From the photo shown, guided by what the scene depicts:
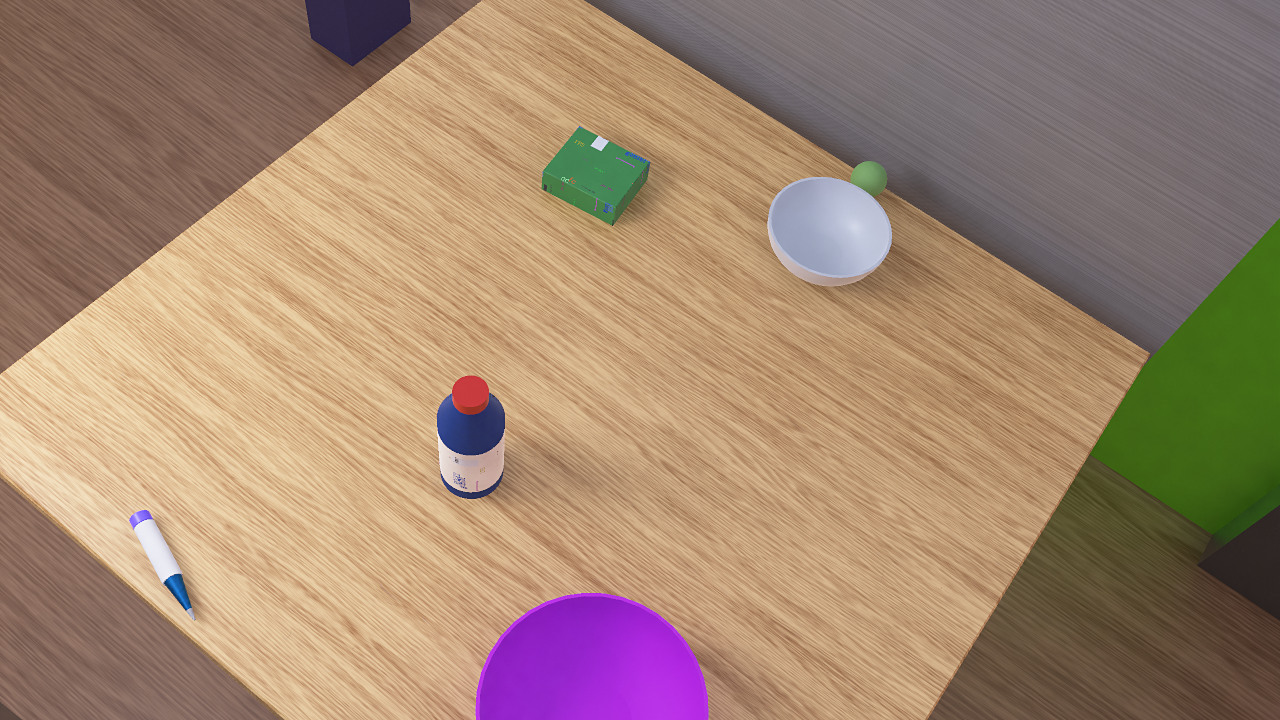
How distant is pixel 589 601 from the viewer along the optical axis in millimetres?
1007

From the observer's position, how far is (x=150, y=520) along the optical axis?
1.04m

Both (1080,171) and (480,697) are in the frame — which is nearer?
(480,697)

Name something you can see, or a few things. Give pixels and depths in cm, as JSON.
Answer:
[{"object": "bowl", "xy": [828, 231], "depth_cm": 130.2}, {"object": "ball", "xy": [869, 177], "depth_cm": 130.7}]

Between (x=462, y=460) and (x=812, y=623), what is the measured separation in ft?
1.13

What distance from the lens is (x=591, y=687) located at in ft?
3.35

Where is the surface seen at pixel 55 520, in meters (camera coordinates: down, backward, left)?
(0.140, -1.048, 0.509)

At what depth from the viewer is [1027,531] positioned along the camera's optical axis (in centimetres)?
114.7

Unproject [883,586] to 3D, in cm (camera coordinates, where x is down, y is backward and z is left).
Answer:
(20.7, -110.1, -22.3)

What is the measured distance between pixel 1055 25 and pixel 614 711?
2.456 feet

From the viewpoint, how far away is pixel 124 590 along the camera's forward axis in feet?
6.47

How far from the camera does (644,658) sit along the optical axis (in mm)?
1021

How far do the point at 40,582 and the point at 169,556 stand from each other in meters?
1.12

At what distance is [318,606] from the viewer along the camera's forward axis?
1.03m

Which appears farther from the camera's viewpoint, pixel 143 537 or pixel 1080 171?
pixel 1080 171

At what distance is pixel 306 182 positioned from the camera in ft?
4.15

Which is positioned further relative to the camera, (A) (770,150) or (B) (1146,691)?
(B) (1146,691)

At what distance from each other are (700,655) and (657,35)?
79.2cm
